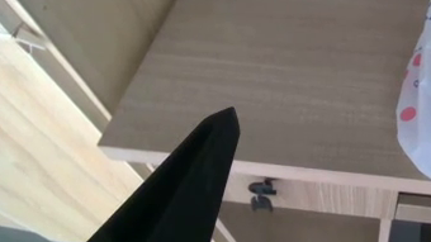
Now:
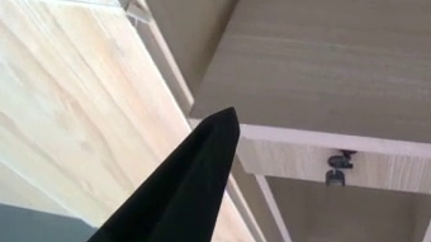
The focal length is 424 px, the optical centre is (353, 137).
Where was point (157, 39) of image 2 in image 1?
[62, 64]
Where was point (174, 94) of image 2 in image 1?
[89, 117]
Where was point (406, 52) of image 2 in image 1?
[334, 72]
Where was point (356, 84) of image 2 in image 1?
[277, 107]
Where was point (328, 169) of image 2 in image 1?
[252, 195]
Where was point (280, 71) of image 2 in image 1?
[200, 94]
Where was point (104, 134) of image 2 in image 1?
[35, 156]
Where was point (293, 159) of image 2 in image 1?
hidden
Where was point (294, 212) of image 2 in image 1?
[250, 227]
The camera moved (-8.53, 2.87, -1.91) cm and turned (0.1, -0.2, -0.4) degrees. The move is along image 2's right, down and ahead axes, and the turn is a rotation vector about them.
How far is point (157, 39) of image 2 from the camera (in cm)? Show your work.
In image 1: (62, 64)
Lens distortion: small
With the camera's turn undone = (62, 64) rotated by (-0.1, 0.2, 0.4) degrees = (65, 63)
Parallax in x = 65 - 157 = -92 px
Pixels from centre = 65 - 353 = -288 px
Depth = (focal length × move right - pixels from centre × move ahead) / parallax = (424 × (-8.53) - (-288) × (-1.91)) / (-92) = (-3616.72 - 550.08) / (-92) = -4166.8 / (-92) = 45.3 cm
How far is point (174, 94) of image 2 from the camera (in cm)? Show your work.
In image 1: (89, 117)
Lens distortion: small
With the camera's turn undone = (89, 117) rotated by (-0.1, 0.2, 0.4) degrees = (91, 116)
Parallax in x = 91 - 174 = -83 px
Pixels from centre = 91 - 353 = -262 px
Depth = (focal length × move right - pixels from centre × move ahead) / parallax = (424 × (-8.53) - (-262) × (-1.91)) / (-83) = (-3616.72 - 500.42) / (-83) = -4117.14 / (-83) = 49.6 cm
